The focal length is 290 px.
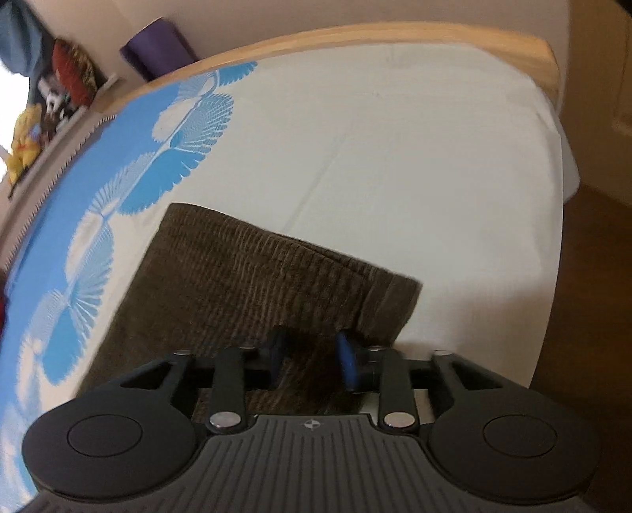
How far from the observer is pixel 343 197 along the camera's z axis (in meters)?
0.23

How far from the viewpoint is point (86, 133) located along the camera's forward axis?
35.89 inches

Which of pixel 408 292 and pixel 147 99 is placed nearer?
pixel 408 292

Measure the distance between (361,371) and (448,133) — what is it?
0.723 ft

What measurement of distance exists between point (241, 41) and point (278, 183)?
903 millimetres

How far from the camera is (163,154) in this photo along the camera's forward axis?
0.41 m

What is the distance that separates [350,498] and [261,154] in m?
0.31

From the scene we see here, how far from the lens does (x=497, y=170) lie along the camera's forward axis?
0.19 metres

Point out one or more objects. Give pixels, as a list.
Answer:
- pants (256,283)

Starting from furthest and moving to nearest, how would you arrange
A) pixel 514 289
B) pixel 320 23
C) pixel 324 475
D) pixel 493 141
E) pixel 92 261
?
pixel 320 23 > pixel 92 261 > pixel 493 141 > pixel 514 289 > pixel 324 475

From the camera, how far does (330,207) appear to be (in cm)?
22.8

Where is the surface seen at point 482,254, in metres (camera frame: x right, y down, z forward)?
(0.108, -0.007, 0.169)

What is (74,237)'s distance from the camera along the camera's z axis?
426 millimetres

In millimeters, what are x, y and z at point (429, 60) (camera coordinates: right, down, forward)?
(132, -235, 261)

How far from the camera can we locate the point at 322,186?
0.791 feet

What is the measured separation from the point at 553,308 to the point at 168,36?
52.35 inches

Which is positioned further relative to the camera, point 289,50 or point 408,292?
point 289,50

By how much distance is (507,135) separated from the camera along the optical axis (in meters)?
0.20
